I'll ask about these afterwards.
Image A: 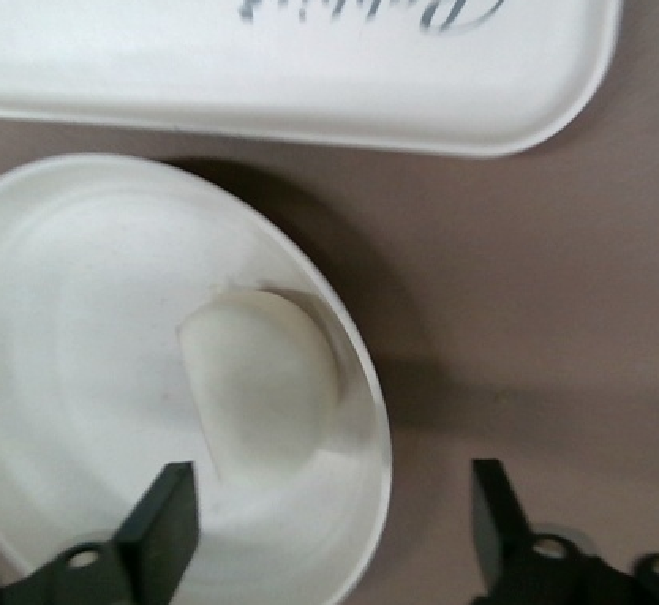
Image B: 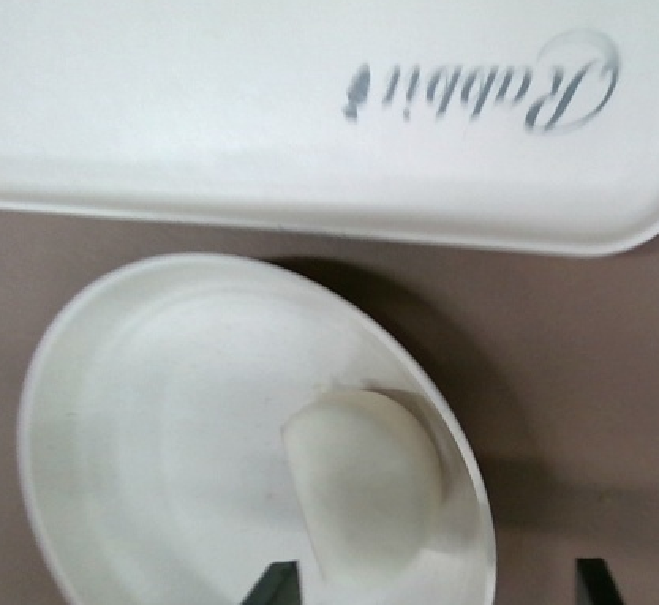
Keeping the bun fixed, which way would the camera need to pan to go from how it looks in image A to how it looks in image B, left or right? left
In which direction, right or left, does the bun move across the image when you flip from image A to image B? right
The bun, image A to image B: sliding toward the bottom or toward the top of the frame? toward the bottom
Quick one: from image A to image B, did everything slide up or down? down
